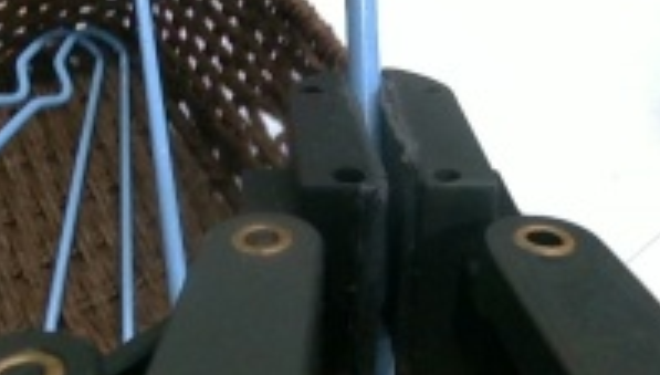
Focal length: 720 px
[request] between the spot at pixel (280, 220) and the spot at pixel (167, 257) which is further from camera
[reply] The spot at pixel (167, 257).
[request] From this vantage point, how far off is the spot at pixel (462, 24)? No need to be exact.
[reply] ~0.51 m.
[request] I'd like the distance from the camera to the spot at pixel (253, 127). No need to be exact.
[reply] ~0.31 m.
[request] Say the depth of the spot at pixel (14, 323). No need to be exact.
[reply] ~0.27 m.
